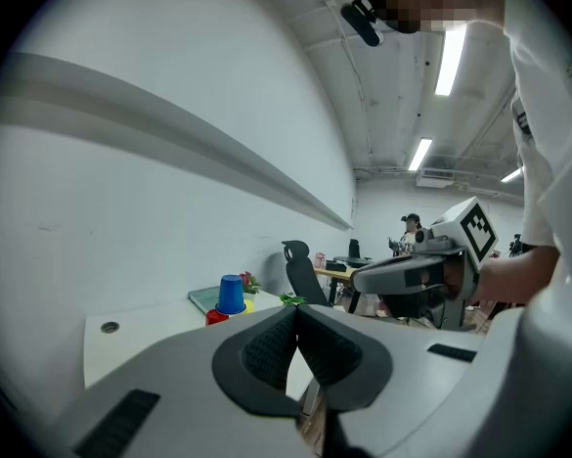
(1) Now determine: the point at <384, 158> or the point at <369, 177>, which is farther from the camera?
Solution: The point at <369, 177> sits farther back.
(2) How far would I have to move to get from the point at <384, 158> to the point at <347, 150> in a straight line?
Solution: Somewhere around 1.11 m.
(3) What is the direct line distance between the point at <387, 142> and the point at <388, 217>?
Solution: Close to 2.24 m.
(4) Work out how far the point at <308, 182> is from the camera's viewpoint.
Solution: 1.23 m from the camera.
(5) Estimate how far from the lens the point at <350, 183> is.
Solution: Somewhere near 3.41 m.
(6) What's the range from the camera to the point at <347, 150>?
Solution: Estimated at 3.03 m.
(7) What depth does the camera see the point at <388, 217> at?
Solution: The camera is 3.88 m from the point at <388, 217>.
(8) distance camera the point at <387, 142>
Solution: I'd estimate 2.55 m.
